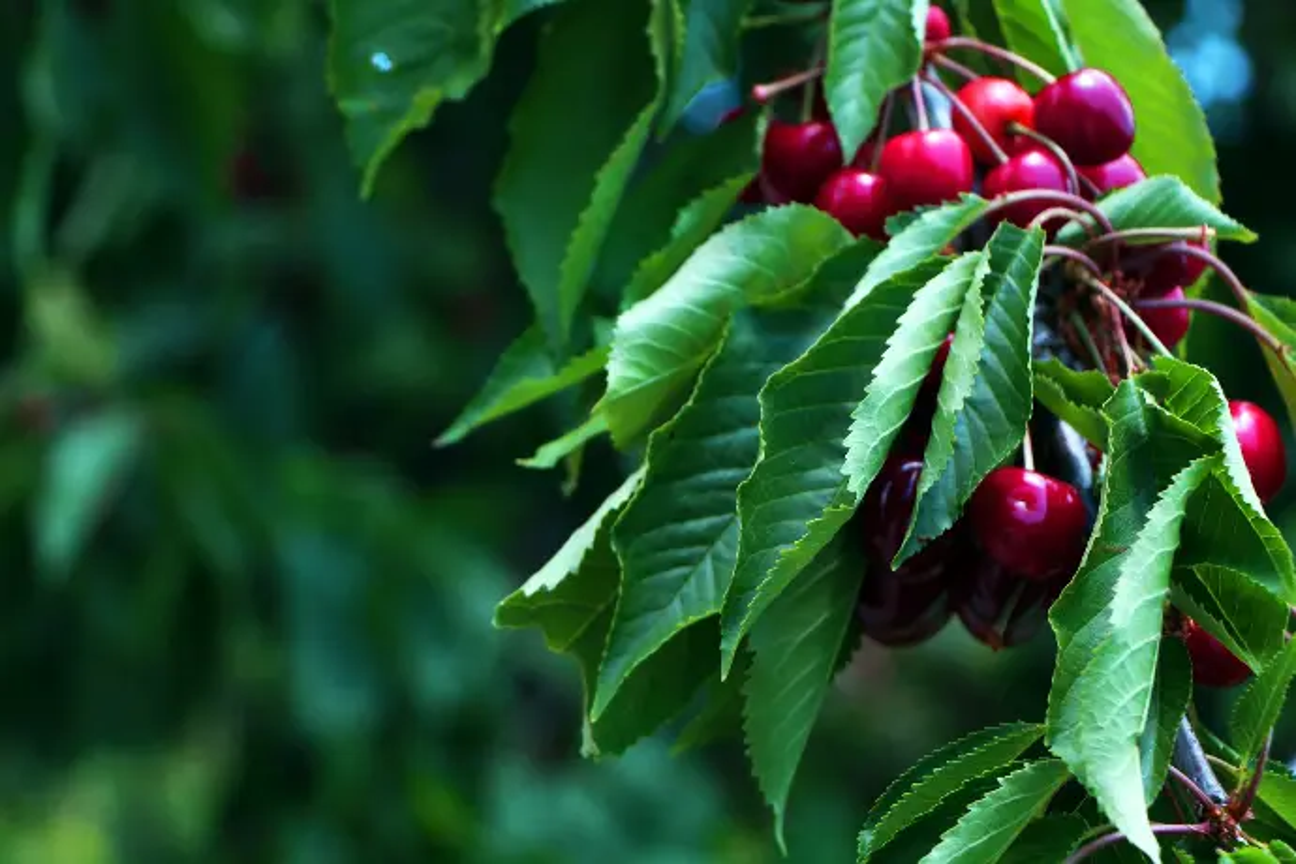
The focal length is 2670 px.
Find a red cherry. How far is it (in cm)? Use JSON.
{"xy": [1030, 523], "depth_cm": 51.6}
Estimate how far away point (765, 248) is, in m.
0.552
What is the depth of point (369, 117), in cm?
61.5
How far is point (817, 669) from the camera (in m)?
0.539
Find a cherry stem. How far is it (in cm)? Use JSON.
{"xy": [1219, 312], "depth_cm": 54.8}
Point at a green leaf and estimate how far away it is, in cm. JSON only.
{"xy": [823, 427], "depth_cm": 51.5}
